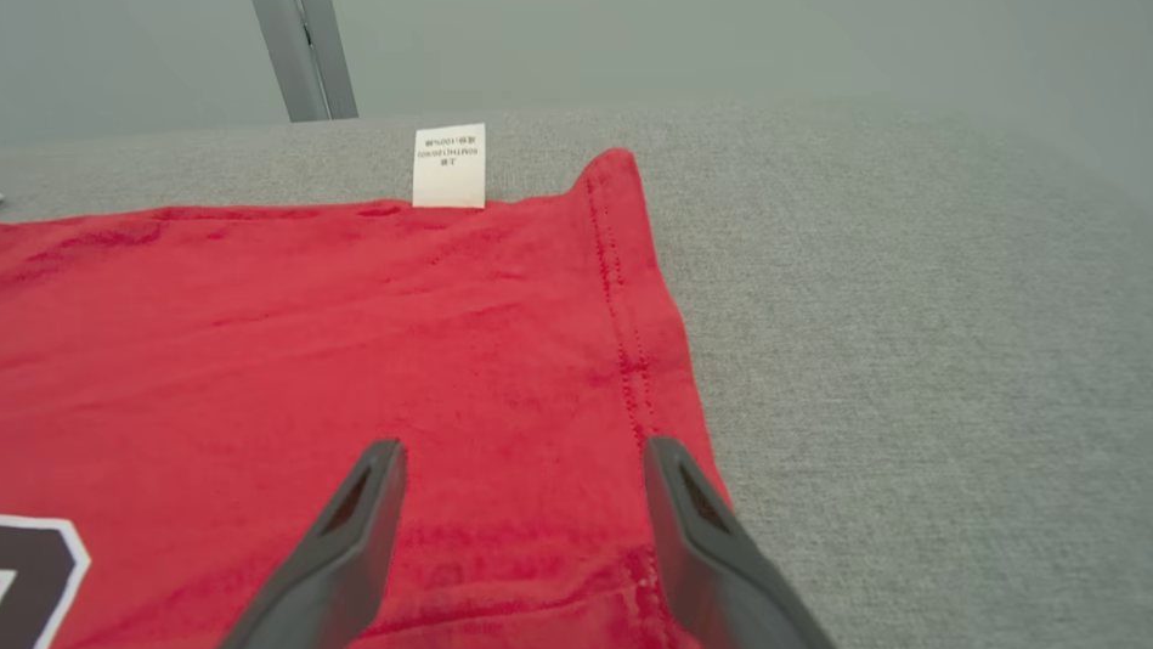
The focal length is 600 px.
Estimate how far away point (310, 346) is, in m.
0.18
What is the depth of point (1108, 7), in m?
0.51
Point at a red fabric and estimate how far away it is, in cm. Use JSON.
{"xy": [271, 326], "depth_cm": 18.4}
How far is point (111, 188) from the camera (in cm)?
27.2
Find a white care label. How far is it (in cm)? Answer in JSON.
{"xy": [450, 164], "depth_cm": 21.9}
